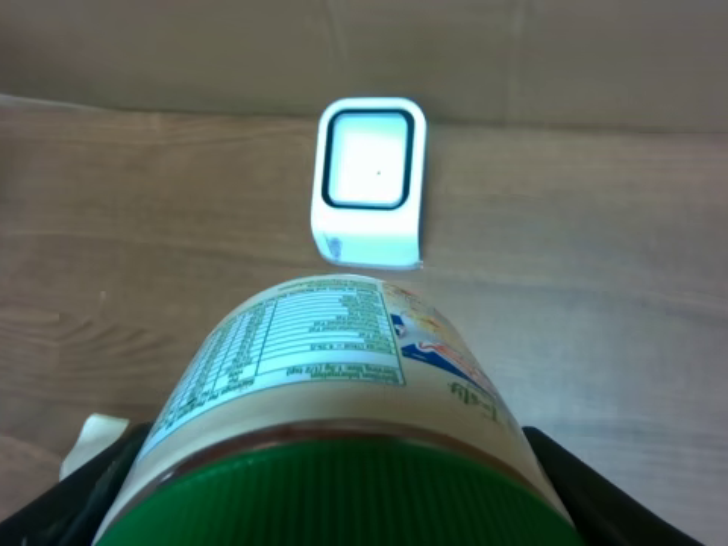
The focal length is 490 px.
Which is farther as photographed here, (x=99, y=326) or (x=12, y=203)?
(x=12, y=203)

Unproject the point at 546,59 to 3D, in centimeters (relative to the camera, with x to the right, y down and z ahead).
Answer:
(14.3, -16.8, 38.9)

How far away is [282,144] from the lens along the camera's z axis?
1.674ft

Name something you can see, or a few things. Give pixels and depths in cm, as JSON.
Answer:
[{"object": "green-lidded round jar", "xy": [326, 372], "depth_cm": 6.9}, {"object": "small white rounded-square scanner", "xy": [370, 179], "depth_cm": 38.7}]

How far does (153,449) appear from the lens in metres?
0.07

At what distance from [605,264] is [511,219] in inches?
3.27

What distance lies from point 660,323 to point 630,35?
0.694ft

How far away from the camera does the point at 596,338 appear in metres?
0.38

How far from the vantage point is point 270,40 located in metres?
0.43

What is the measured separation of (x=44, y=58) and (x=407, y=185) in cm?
44.9

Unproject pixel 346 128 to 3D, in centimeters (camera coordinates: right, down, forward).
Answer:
(-1.4, -11.6, 39.2)

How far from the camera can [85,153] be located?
564mm

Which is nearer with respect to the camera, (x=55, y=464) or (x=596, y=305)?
(x=596, y=305)

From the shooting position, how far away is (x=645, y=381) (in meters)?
0.36

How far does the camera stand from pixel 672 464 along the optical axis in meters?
0.34

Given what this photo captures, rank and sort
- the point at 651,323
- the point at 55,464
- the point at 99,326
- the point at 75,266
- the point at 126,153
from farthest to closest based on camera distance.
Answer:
1. the point at 126,153
2. the point at 75,266
3. the point at 99,326
4. the point at 55,464
5. the point at 651,323

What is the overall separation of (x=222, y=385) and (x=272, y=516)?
26 millimetres

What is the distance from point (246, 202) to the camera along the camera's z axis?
49.2 centimetres
